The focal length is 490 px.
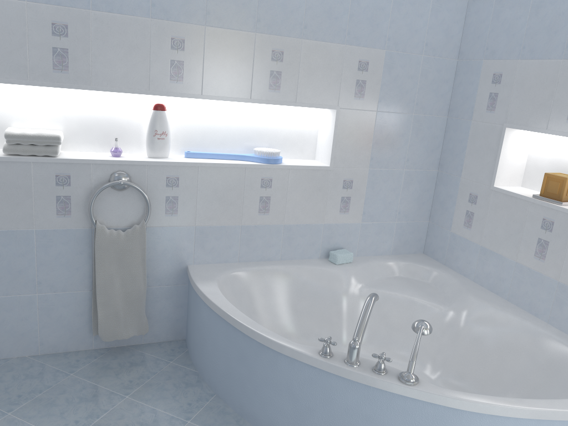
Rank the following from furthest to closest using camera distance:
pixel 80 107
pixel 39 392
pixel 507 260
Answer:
1. pixel 507 260
2. pixel 80 107
3. pixel 39 392

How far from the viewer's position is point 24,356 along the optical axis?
2.46m

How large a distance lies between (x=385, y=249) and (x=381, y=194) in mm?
370

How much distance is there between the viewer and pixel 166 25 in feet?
7.48

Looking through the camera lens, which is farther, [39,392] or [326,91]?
[326,91]

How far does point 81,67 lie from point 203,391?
1.59 m

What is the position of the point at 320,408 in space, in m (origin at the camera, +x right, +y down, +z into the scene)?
(0.14, 0.76, 1.92)

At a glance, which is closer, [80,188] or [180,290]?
[80,188]

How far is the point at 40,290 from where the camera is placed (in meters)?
2.40

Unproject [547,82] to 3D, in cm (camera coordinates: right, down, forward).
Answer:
(126, -62, 235)

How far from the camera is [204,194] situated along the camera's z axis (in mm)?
2572

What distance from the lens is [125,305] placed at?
2505mm

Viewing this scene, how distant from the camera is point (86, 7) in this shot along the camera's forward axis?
2.14 m

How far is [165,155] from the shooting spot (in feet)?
8.31

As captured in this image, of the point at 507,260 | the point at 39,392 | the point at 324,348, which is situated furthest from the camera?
the point at 507,260

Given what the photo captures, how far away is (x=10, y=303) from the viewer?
7.76 ft

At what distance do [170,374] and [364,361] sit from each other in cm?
106

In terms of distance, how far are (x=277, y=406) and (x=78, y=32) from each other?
182 cm

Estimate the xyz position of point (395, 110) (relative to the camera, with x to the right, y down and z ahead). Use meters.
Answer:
(0.64, -0.60, 2.85)

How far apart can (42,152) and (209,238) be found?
0.91m

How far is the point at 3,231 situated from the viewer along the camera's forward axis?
2267 mm

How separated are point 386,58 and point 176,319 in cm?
186
